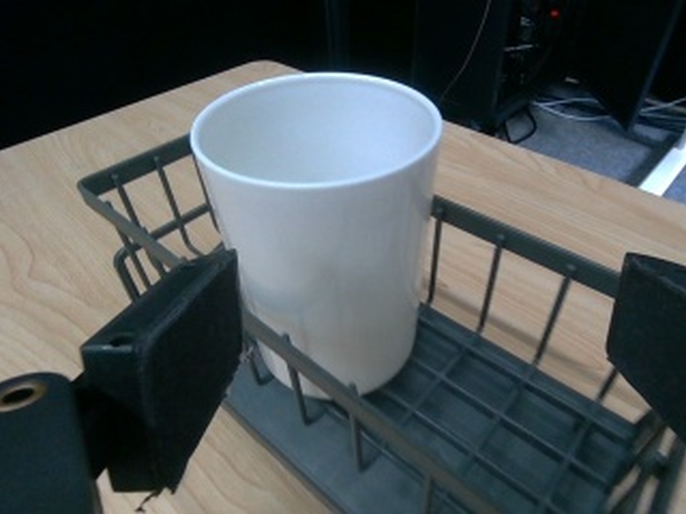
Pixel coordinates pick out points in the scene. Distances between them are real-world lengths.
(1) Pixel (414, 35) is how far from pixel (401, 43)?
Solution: around 1.8 inches
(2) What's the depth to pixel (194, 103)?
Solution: around 20.2 inches
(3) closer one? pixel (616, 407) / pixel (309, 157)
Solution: pixel (309, 157)
